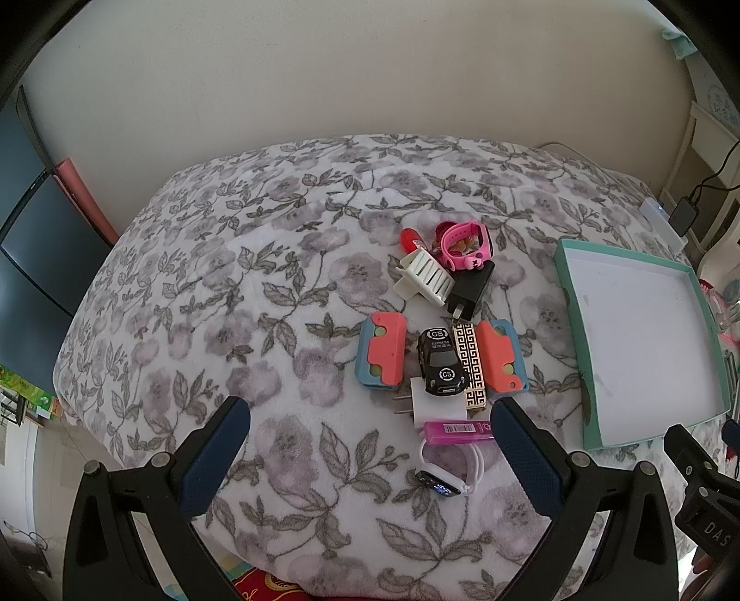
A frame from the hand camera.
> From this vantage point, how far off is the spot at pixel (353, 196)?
approx. 37.0 cm
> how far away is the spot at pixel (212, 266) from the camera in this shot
approx. 35.4 cm
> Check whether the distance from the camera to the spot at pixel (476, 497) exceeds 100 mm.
yes
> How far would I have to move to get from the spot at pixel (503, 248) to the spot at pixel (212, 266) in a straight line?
approx. 38.3 cm
